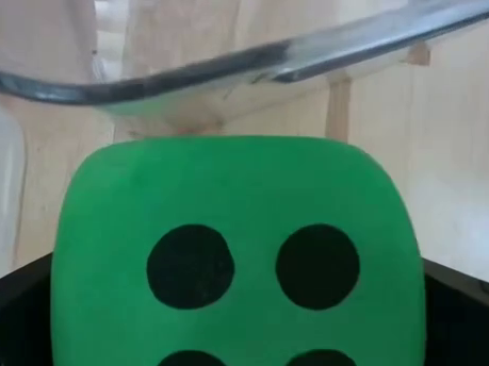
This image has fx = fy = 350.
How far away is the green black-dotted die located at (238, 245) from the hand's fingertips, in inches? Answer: Distance is 1.6 inches.
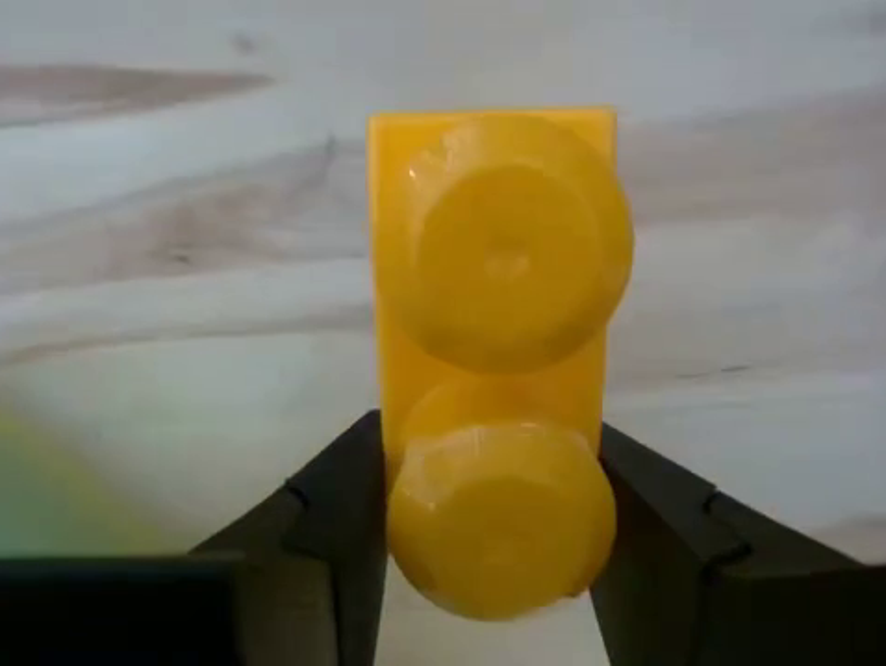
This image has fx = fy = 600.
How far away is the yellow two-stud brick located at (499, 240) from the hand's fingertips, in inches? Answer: Distance is 2.0 inches.
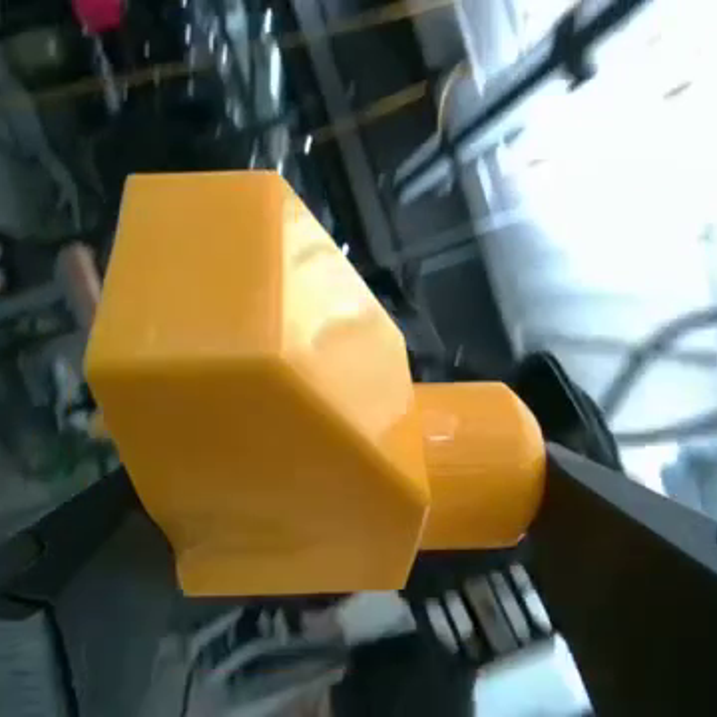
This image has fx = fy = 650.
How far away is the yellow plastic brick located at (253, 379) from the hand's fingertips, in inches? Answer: Distance is 1.9 inches.
